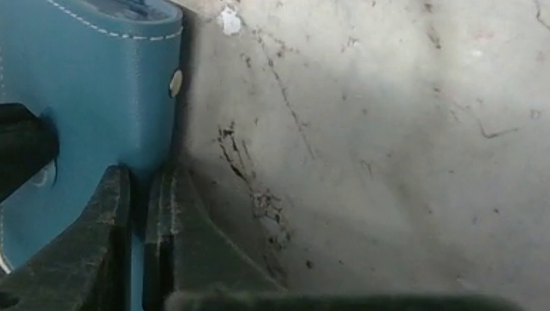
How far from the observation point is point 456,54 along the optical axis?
0.099m

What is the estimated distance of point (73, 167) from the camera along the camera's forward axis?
158 mm

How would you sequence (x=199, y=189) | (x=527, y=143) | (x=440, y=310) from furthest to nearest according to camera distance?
(x=199, y=189), (x=527, y=143), (x=440, y=310)

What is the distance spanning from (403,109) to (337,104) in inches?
0.54

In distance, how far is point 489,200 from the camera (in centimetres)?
10.3

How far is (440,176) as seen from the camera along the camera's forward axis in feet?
0.351

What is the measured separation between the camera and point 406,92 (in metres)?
0.107

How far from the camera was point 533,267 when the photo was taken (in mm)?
101

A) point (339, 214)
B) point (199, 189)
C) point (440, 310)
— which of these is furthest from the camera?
point (199, 189)

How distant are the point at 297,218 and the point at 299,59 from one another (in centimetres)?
3.4

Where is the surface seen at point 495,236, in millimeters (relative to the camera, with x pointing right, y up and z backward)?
(34, -12, -104)

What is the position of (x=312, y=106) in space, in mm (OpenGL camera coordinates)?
(7, 10, -121)

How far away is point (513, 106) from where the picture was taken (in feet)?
0.315

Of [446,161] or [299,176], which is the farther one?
[299,176]

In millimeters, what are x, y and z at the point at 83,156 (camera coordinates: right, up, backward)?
(-49, 0, -153)

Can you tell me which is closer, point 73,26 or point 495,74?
point 495,74

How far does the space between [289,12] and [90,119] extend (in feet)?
0.188

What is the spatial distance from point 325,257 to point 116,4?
2.86 inches

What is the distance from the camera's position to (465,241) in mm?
108

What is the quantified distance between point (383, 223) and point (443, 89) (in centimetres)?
2.8

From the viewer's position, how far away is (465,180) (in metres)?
0.104

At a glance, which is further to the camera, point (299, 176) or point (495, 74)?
point (299, 176)

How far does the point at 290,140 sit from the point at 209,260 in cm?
4.4
